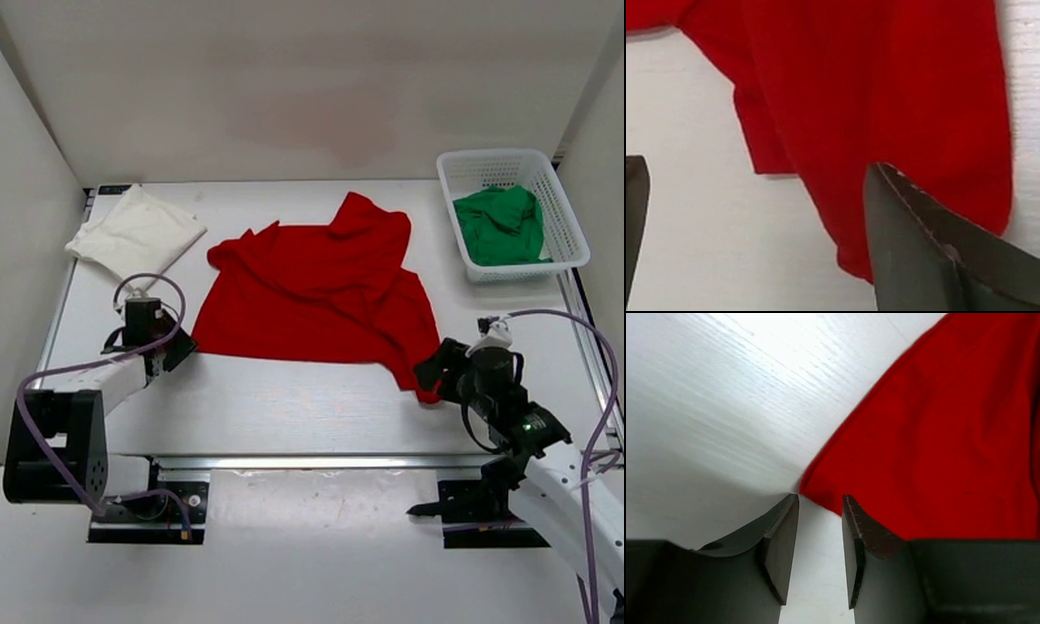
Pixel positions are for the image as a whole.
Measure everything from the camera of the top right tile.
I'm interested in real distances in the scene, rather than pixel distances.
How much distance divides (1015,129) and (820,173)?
63mm

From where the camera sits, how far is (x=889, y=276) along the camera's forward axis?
5.10 inches

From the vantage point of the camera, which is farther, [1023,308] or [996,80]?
[996,80]

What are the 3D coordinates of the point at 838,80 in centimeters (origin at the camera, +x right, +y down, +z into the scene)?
(0.2, -2.5, 19.9)

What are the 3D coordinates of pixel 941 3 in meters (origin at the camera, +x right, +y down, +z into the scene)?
(0.035, -0.050, 0.196)

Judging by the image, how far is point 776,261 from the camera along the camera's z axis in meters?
0.231

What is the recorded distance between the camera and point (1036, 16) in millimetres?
189

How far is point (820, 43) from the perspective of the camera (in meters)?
0.197

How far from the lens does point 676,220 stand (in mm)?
249

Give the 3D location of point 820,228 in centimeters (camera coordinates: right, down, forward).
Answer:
(-0.5, 2.7, 22.3)

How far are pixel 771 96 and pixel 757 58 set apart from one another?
0.014 metres

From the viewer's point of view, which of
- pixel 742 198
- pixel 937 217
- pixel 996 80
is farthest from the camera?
pixel 742 198

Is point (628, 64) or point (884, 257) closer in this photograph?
point (884, 257)

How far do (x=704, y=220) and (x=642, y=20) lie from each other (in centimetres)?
9.1

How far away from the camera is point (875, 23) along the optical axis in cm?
20.1

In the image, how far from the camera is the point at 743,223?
236 millimetres

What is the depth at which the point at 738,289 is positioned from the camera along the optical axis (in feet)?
0.783

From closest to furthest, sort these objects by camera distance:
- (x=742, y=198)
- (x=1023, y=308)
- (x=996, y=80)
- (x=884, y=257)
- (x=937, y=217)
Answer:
(x=1023, y=308) < (x=937, y=217) < (x=884, y=257) < (x=996, y=80) < (x=742, y=198)

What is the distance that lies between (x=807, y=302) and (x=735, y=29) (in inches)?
4.28

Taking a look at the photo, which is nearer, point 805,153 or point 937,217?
point 937,217

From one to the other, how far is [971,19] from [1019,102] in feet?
0.100

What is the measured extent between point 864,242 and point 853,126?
0.039 metres

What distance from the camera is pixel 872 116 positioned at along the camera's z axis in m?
0.202
